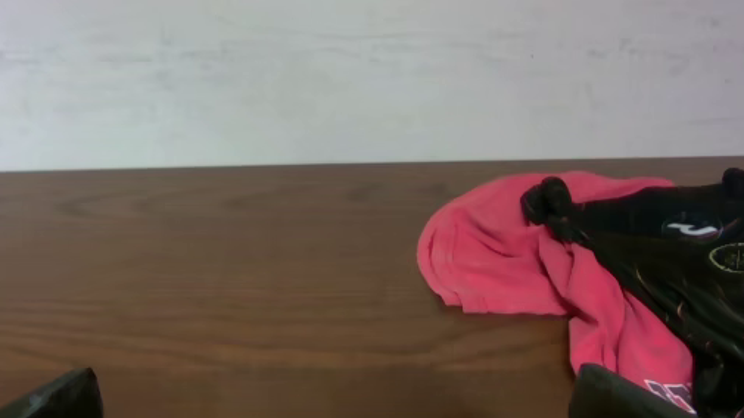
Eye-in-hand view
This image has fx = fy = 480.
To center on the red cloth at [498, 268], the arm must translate right.
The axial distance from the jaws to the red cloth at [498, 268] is 10.9 inches.
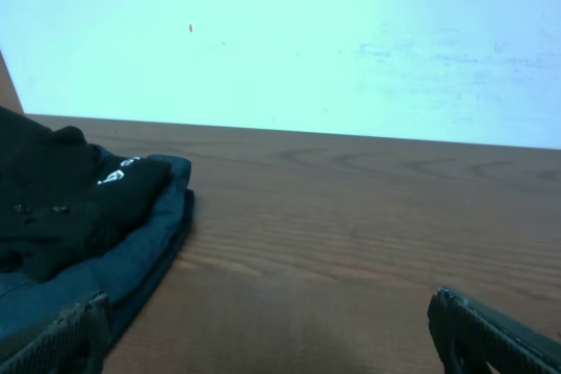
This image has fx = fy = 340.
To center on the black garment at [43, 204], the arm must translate left.
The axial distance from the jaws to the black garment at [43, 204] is 6.3 inches.
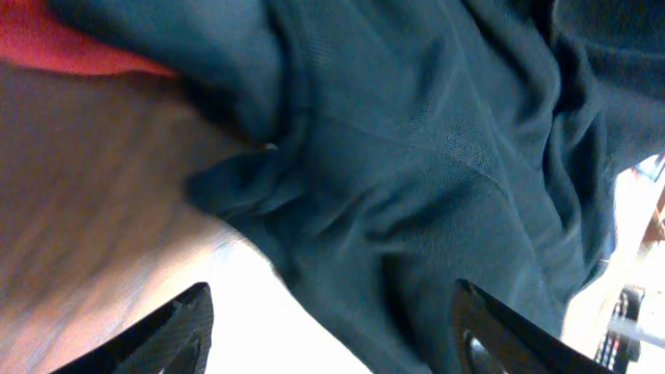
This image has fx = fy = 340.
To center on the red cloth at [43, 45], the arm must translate left.
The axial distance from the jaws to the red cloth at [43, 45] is 1.2 inches.
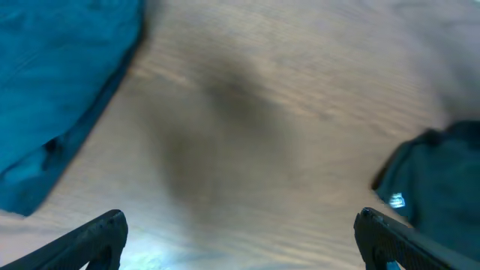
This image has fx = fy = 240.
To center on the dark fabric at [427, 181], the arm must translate right.
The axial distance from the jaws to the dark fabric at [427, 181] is 8.1 inches.
